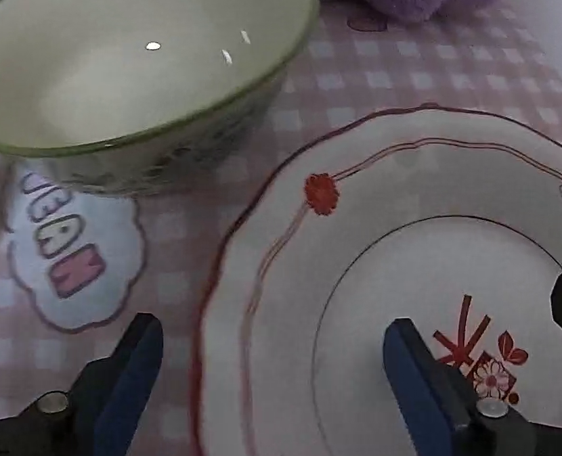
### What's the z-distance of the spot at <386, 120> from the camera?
Roughly 0.137 m.

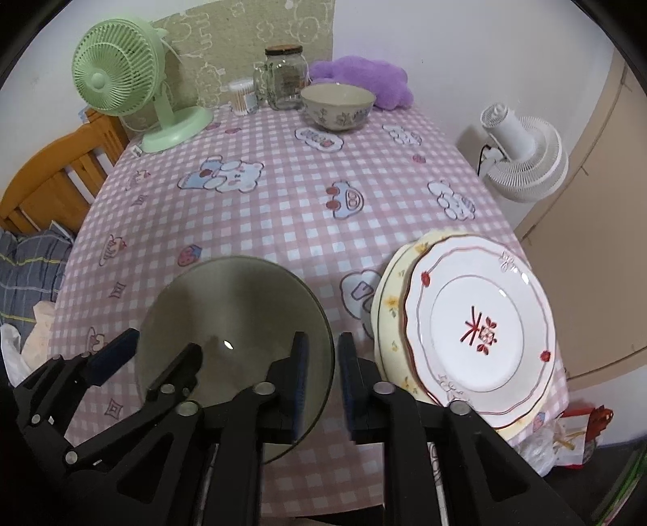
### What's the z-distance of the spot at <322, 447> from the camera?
Roughly 0.171 m.

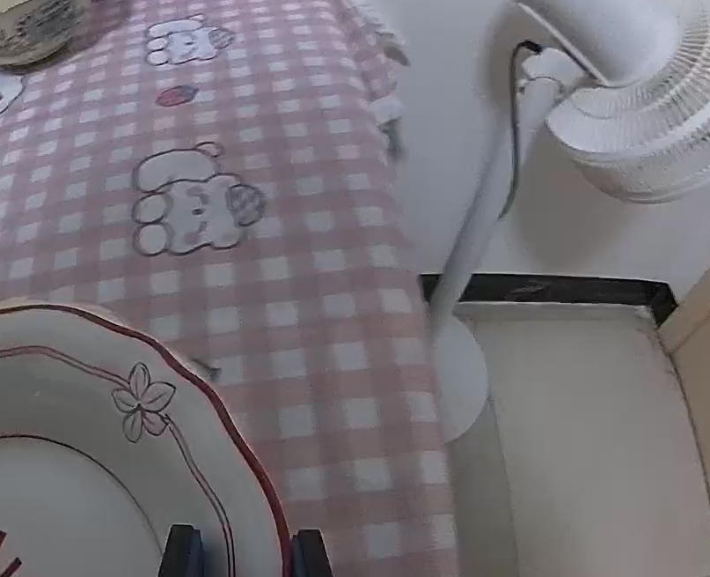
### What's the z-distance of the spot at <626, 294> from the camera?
Roughly 1.147 m.

